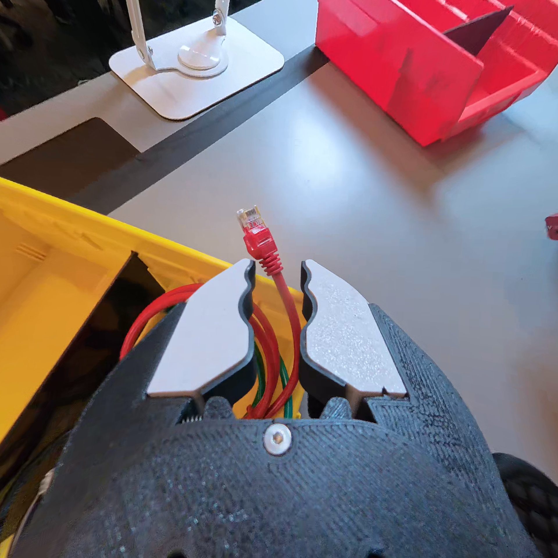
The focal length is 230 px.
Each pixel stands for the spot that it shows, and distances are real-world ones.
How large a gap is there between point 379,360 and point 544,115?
59.3 cm

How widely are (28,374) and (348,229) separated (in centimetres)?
34.0

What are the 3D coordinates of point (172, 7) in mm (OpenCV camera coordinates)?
(-716, -1829, 1579)

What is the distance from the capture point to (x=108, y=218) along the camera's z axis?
0.147m

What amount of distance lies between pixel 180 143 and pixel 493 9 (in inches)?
19.31

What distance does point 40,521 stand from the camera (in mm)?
42

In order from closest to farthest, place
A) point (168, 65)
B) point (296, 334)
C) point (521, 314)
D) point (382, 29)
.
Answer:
point (296, 334), point (521, 314), point (382, 29), point (168, 65)

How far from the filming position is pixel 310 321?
3.33 inches

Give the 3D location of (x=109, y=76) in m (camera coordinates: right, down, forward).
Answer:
(-0.242, -0.289, 0.335)

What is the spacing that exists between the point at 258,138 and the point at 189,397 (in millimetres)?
341

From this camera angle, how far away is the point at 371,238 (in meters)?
0.281

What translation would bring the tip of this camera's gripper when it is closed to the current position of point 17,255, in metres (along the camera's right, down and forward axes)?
(-0.242, -0.013, 0.073)

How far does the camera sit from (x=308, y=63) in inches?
15.01

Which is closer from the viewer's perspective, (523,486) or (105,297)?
(105,297)

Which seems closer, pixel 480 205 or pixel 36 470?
pixel 36 470

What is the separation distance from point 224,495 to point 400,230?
0.309 meters

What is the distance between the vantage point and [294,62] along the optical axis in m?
0.380

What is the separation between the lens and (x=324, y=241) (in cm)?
27.4

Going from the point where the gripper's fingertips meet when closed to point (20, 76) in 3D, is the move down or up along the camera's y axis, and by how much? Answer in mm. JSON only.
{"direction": "up", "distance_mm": 1085}

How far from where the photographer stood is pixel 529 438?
221mm

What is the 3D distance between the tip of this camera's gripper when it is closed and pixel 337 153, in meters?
0.254

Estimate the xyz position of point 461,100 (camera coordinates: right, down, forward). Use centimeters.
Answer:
(20.7, -20.3, 26.6)

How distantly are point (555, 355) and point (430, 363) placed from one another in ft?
1.022

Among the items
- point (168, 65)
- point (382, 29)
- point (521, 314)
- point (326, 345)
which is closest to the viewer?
point (326, 345)

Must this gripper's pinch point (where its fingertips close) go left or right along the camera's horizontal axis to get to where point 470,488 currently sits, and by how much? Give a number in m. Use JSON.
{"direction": "right", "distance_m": 0.038}

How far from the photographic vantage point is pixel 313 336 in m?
0.079

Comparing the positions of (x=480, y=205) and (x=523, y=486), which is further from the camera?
(x=480, y=205)
